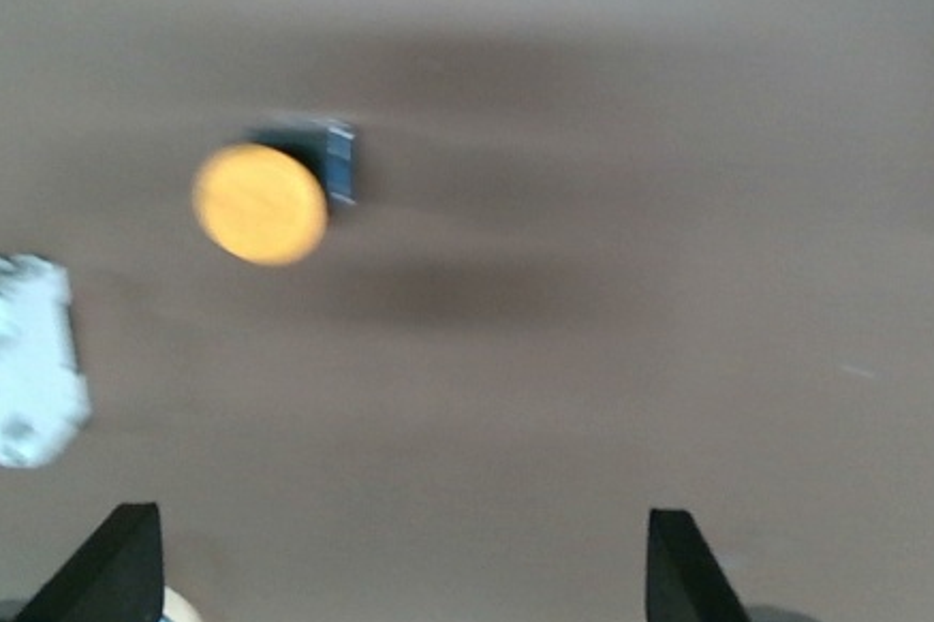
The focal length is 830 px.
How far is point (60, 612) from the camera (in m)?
0.11
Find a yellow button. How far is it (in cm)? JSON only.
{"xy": [259, 204], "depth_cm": 26.7}
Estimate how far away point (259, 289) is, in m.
0.36
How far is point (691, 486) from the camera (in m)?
0.38
